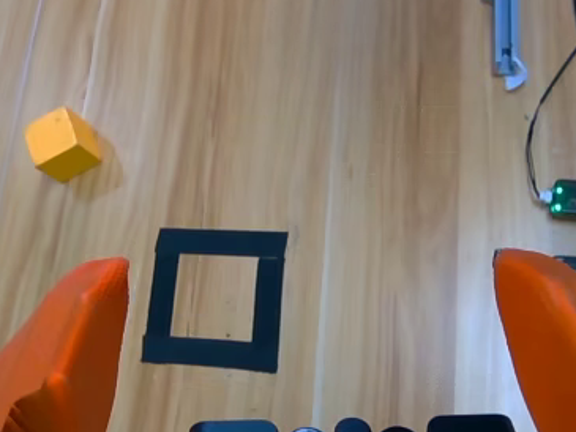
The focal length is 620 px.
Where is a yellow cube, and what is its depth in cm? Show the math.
Pixel: (62, 142)
Endpoints: (33, 160), (92, 128)
Size in the image = sqrt((92 - 33)**2 + (160 - 128)**2) = 67 px
True size ~ 5.5 cm
Depth = focal length * true size / size in the image = 620 * 5.5 / 67 = 50.9 cm
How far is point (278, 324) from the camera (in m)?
0.439
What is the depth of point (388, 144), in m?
0.453
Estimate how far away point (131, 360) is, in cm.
45.9
